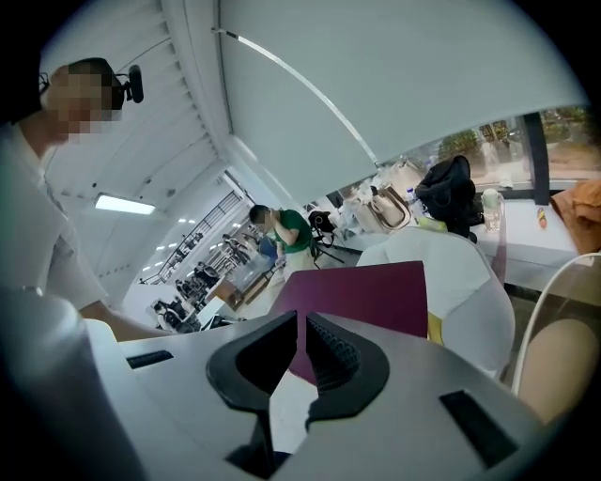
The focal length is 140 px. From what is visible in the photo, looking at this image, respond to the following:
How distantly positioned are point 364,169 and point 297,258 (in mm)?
903

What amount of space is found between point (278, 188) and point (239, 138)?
3.598ft

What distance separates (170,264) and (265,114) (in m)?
4.608

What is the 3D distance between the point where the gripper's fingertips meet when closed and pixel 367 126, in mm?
926

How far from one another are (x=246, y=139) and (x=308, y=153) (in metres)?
1.345

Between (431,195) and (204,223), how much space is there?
15.169ft

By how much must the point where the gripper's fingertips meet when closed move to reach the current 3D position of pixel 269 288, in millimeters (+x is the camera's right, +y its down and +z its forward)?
(-321, 415, 1287)

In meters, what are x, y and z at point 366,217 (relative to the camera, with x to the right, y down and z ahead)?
(0.436, -0.172, 0.911)

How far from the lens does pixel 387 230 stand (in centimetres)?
86.0

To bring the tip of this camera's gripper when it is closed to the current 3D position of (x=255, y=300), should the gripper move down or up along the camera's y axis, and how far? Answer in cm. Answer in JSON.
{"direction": "down", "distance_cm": 107.7}

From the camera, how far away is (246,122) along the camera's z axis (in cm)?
142.7

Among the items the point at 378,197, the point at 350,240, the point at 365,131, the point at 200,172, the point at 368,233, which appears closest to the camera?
the point at 365,131

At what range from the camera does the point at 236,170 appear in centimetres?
290.6

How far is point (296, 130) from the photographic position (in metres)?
1.023

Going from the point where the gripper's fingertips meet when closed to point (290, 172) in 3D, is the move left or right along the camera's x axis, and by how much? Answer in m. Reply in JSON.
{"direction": "left", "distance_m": 0.142}

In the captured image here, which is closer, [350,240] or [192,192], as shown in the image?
[350,240]

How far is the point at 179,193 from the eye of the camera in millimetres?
2469

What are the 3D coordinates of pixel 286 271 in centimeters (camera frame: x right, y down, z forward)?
(-14.4, 26.3, 131.2)

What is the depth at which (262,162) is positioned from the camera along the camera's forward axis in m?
2.110

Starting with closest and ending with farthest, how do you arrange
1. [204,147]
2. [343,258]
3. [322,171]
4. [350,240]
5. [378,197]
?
[378,197] → [322,171] → [350,240] → [343,258] → [204,147]

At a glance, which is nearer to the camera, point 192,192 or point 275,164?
point 275,164

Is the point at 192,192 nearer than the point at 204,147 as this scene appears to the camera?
No

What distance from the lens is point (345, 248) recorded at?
6.073 feet

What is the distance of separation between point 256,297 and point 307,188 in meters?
2.251

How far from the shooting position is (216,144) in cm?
214.1

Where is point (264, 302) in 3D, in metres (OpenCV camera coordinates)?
(-0.656, 1.041, 2.321)

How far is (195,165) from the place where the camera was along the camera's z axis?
226.2 centimetres
